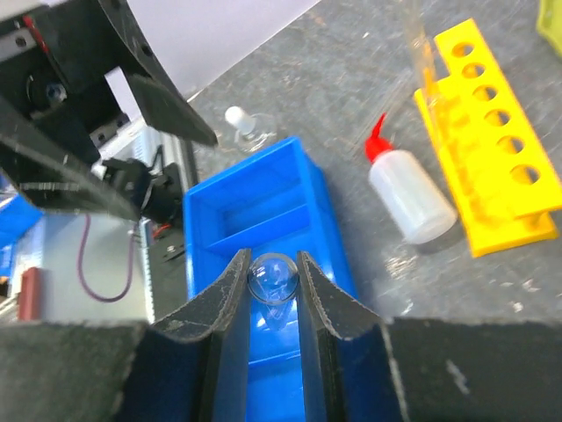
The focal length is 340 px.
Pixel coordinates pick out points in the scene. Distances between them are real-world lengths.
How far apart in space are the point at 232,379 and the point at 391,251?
0.371m

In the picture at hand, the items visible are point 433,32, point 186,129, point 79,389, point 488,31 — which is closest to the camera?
point 79,389

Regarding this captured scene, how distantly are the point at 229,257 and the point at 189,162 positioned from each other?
24.2 cm

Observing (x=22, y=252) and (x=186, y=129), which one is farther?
(x=22, y=252)

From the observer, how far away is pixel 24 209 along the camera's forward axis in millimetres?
863

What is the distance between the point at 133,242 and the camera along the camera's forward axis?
0.679 metres

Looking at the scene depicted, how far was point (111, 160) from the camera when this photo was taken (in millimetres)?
530

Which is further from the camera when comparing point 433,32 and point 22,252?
point 22,252

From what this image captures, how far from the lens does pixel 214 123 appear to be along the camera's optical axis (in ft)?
2.222

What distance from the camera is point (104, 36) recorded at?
238 millimetres

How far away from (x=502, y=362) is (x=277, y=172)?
0.472 metres

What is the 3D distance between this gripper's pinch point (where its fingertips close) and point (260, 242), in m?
0.358

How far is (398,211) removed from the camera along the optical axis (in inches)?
15.23

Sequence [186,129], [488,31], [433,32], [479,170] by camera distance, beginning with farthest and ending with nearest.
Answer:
[433,32] → [488,31] → [479,170] → [186,129]

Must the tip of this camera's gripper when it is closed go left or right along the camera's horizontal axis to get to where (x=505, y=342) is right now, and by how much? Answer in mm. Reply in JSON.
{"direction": "right", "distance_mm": 24}

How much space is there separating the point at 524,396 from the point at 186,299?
1.853 feet

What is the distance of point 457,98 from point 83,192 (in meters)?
0.428

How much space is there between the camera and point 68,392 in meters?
0.030

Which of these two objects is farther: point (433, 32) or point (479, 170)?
point (433, 32)

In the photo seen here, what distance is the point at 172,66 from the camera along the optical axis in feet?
2.453

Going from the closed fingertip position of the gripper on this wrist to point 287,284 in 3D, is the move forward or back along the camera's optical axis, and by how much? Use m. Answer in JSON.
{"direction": "back", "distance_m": 0.034}

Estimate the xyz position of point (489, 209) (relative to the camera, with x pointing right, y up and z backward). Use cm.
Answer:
(22.7, 0.2, -36.8)

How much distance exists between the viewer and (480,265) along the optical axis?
14.47 inches

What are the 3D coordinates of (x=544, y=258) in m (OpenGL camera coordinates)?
(0.267, -0.047, -0.342)

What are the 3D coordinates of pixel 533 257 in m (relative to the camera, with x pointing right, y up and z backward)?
(0.259, -0.046, -0.347)

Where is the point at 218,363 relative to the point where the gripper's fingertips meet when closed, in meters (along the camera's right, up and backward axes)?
(-0.009, -0.007, 0.085)

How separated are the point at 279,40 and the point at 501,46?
385mm
